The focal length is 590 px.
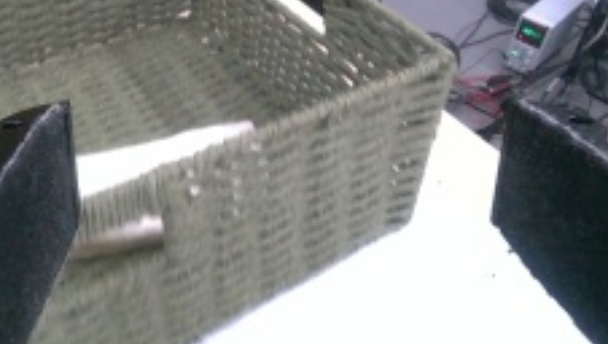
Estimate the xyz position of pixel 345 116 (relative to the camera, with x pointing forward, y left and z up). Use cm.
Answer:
(25.7, -1.7, 2.4)

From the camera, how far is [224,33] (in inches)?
17.92

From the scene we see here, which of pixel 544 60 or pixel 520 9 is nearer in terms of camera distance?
pixel 544 60

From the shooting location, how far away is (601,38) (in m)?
1.442

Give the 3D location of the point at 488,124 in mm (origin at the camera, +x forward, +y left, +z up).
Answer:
(1417, -420, 113)

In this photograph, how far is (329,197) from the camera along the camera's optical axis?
0.950 feet

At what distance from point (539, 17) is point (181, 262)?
1443mm

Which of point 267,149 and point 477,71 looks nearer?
point 267,149

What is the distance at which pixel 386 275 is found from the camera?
0.338 metres

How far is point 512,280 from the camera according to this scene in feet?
1.131

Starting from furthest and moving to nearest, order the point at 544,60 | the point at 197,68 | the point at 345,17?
the point at 544,60, the point at 197,68, the point at 345,17

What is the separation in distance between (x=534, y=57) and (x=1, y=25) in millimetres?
1383

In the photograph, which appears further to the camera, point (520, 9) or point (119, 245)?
point (520, 9)

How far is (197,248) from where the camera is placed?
25.1 cm

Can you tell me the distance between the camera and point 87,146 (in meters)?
0.373

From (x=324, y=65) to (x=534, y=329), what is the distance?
0.183 m

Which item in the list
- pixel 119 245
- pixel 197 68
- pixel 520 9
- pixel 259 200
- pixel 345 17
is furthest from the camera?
pixel 520 9

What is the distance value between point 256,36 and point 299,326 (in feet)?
0.684

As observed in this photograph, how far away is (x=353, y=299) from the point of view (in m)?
0.325

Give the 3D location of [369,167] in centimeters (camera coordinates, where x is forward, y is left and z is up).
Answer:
(29.7, -3.1, 0.3)

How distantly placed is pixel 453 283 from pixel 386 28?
144 millimetres

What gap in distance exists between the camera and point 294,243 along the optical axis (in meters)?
0.295

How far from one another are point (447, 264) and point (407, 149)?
8.1 cm
